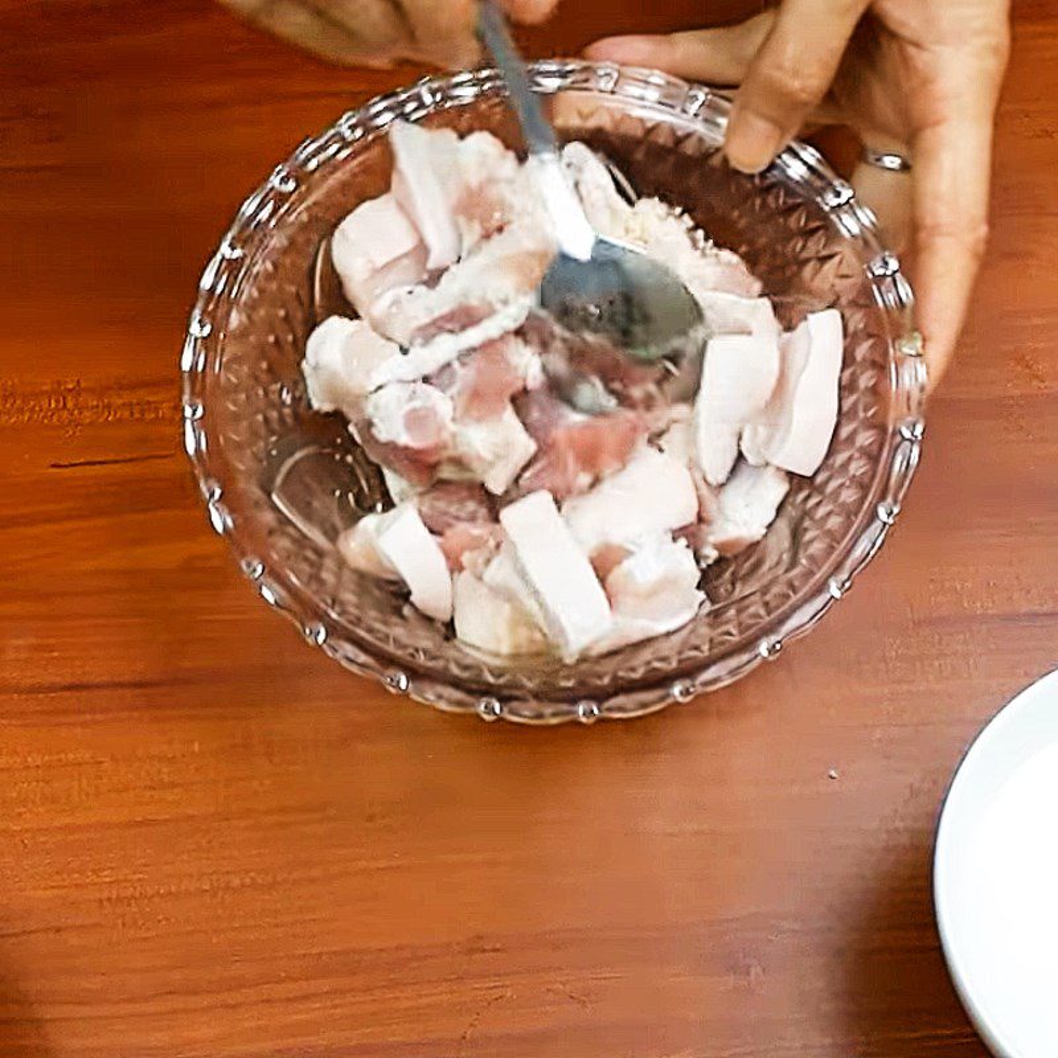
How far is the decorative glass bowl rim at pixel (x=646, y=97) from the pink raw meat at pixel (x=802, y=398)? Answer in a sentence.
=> The segment joining the decorative glass bowl rim at pixel (x=646, y=97) and the pink raw meat at pixel (x=802, y=398) has a length of 0.089 metres.
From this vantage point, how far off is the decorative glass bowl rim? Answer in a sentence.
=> The distance from the camera to the decorative glass bowl rim comes out to 0.590 metres.
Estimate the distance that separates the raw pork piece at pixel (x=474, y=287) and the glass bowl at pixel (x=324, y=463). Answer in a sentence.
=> The glass bowl at pixel (x=324, y=463) lies at a distance from the raw pork piece at pixel (x=474, y=287) of about 0.055 metres.
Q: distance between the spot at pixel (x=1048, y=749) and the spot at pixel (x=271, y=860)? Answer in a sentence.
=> The distance separating the spot at pixel (x=1048, y=749) and the spot at pixel (x=271, y=860) is roughly 0.182 metres.
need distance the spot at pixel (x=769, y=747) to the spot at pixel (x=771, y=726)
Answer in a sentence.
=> Going straight from the spot at pixel (x=769, y=747) to the spot at pixel (x=771, y=726) covers 0.005 metres.
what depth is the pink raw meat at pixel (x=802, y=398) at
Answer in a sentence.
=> From the viewpoint of this photo, the pink raw meat at pixel (x=802, y=398) is 0.557 metres away.
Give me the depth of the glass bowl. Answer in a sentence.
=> The distance between the lens and the glass bowl is 0.578 metres.
